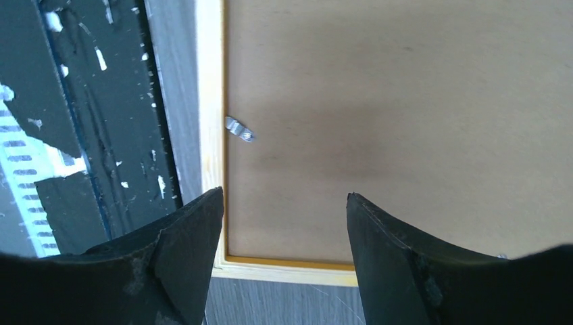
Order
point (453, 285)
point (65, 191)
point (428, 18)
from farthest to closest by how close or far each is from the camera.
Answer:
point (65, 191) > point (428, 18) > point (453, 285)

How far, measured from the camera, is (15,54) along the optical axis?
18.9 centimetres

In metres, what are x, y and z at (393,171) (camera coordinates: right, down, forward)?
(0.075, 0.006, 0.208)

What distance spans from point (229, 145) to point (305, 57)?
0.254ft

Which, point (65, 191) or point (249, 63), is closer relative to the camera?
point (249, 63)

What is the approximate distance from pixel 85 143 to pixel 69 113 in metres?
0.023

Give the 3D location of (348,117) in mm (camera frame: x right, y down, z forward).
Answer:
(40, -31, 197)

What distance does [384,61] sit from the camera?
0.605 ft

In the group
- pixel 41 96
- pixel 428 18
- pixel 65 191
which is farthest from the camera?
pixel 65 191

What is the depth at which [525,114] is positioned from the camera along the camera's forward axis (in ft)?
0.624

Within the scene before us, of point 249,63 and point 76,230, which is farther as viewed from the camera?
point 76,230

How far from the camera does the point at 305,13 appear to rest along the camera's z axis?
17.7 cm

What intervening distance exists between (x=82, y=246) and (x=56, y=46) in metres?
0.152

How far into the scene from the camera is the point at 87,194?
0.221 m

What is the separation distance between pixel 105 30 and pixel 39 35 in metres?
0.042

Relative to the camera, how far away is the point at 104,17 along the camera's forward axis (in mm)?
183

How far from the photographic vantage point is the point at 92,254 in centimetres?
7.0

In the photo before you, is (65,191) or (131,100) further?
(65,191)

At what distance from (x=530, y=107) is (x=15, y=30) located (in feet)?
1.099

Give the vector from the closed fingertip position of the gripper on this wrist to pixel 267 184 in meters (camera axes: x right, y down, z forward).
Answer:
(-0.012, -0.001, 0.066)

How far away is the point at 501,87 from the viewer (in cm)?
18.6

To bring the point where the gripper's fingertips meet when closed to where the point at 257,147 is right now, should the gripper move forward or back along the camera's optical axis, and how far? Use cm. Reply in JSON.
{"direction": "forward", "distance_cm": 5.7}

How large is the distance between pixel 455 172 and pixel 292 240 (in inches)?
5.10

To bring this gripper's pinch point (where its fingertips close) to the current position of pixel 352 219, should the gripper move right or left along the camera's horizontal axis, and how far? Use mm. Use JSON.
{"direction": "right", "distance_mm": 32}

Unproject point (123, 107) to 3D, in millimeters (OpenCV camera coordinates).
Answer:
(-114, -38, 201)

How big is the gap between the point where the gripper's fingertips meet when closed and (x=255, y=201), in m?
0.074

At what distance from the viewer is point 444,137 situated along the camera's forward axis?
198 mm
